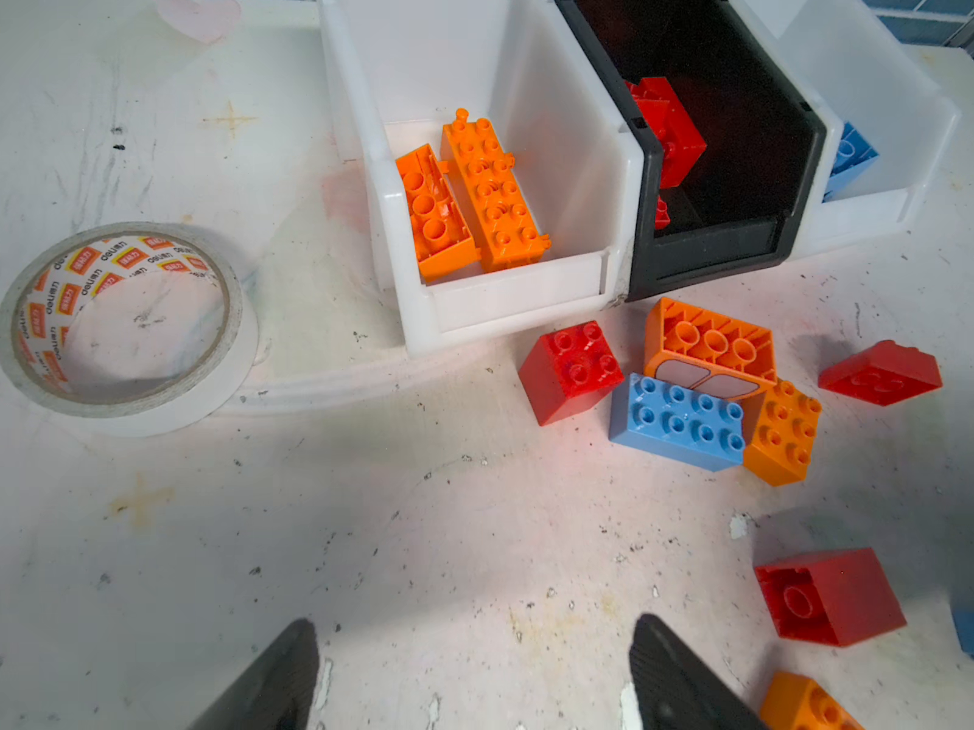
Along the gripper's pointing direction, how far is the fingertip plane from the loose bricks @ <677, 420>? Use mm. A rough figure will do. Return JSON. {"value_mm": 117}
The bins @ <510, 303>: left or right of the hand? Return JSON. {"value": "right"}
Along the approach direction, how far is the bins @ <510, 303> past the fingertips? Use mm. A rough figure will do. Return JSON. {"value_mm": 133}
